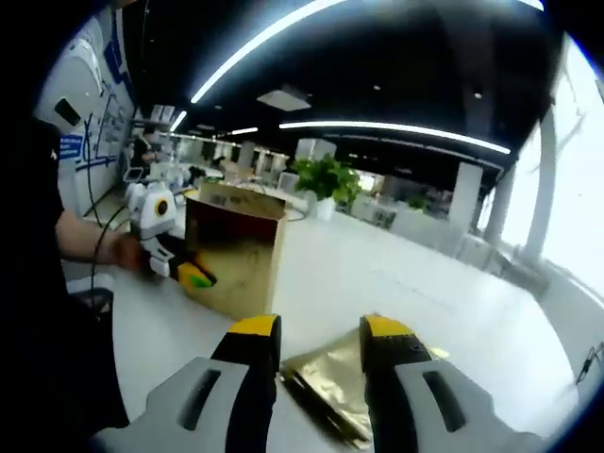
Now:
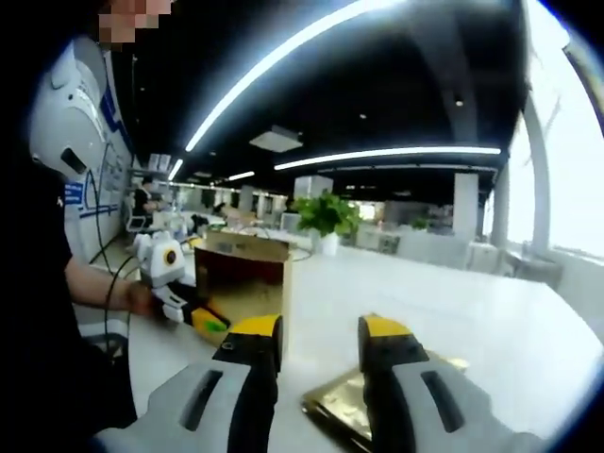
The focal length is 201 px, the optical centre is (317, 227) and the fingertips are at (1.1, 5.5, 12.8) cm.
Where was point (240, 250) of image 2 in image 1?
[234, 204]
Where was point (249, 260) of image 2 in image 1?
[242, 215]
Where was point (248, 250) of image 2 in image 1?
[243, 204]
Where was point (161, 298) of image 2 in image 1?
[149, 251]
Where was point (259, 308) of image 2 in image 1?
[247, 268]
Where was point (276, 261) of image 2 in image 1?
[271, 219]
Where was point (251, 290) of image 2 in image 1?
[241, 248]
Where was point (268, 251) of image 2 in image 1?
[263, 208]
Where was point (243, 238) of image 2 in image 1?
[239, 192]
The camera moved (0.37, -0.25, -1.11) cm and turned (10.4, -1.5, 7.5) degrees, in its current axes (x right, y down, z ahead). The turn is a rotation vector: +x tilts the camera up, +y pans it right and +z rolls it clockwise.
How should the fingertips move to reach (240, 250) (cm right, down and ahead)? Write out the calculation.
In image 1: (234, 204)
Lens distortion: small
Without the rotation = (234, 204) rotated by (-10.4, 1.5, -7.5) degrees = (240, 251)
Parallax in y = 251 - 250 = 1 px, too small to triangulate
Depth: about 24.3 cm
Right of the camera: about -9.9 cm
Down from the camera: about 3.0 cm
Offset = (right, down, depth) - fingertips = (-9.9, 3.0, 24.3) - (1.1, 5.5, 12.8) = (-11.0, -2.5, 11.5) cm
Would closing now pinch that exact spot? no
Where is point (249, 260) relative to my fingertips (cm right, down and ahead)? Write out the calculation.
In image 1: (242, 215)
Lens distortion: small
Without the rotation = (242, 215) rotated by (-10.4, 1.5, -7.5) degrees = (249, 261)
Parallax in y = 261 - 260 = 1 px, too small to triangulate
Depth: about 21.1 cm
Right of the camera: about -7.5 cm
Down from the camera: about 3.8 cm
Offset = (right, down, depth) - fingertips = (-7.5, 3.8, 21.1) - (1.1, 5.5, 12.8) = (-8.6, -1.7, 8.3) cm
Would closing now pinch that exact spot? no
